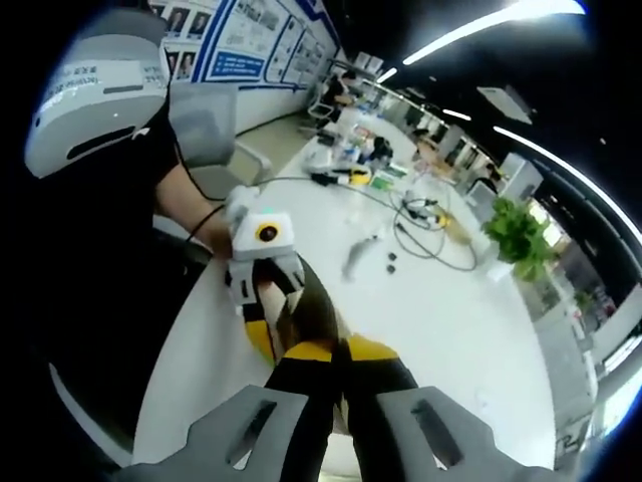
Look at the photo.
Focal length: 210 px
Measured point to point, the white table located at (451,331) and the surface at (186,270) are 0.646m apart.
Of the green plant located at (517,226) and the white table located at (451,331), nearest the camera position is the white table.
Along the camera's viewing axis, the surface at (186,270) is 0.412m out.
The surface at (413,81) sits 4.164m from the camera.
